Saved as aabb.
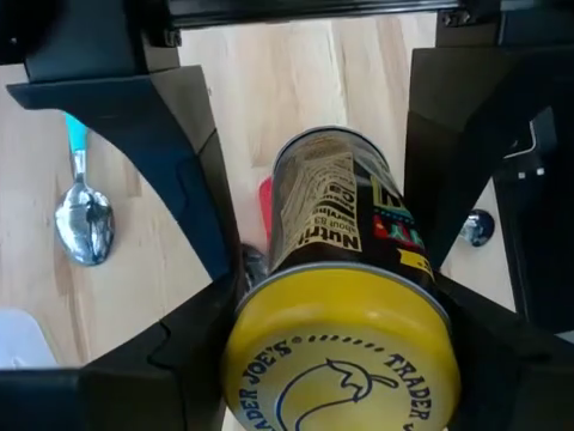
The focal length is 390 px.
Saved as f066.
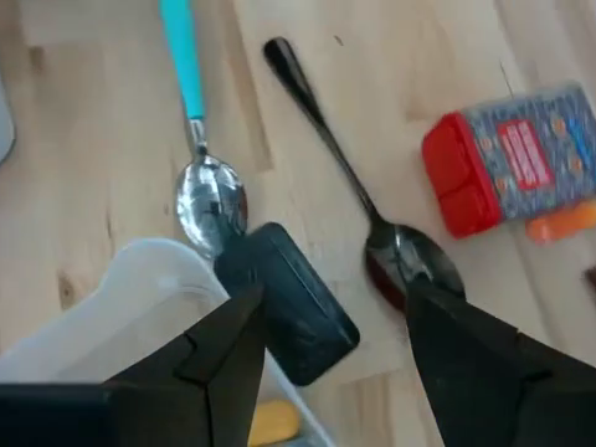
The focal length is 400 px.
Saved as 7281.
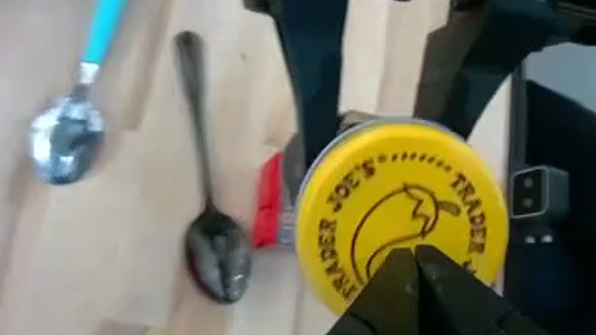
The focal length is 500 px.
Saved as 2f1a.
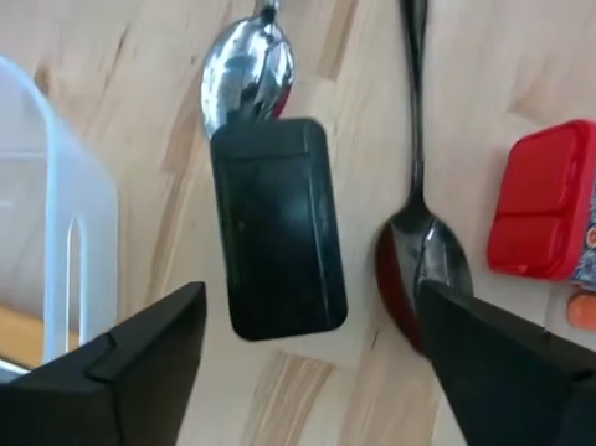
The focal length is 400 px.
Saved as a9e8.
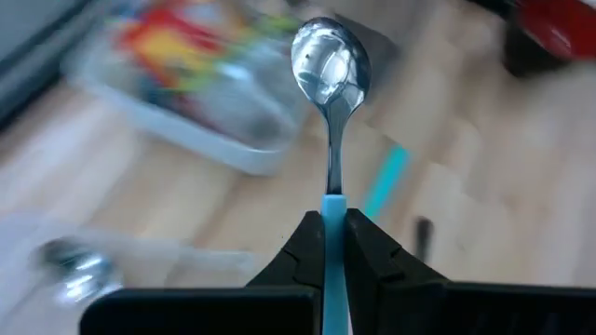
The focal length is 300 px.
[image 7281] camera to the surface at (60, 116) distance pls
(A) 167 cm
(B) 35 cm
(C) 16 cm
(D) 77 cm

B

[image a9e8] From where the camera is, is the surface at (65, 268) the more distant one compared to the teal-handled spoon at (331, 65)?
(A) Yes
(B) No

A

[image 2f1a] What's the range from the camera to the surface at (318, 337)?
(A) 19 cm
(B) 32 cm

A

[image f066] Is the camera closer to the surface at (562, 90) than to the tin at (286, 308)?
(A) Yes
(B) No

B

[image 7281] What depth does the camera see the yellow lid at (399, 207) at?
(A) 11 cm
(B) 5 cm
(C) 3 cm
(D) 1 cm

A

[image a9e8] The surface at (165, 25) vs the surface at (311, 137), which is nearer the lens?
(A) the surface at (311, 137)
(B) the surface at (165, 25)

B

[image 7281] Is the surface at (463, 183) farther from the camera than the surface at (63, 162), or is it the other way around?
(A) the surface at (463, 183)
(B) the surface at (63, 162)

B

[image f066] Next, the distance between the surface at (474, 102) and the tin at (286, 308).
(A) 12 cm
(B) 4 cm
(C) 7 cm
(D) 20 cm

D

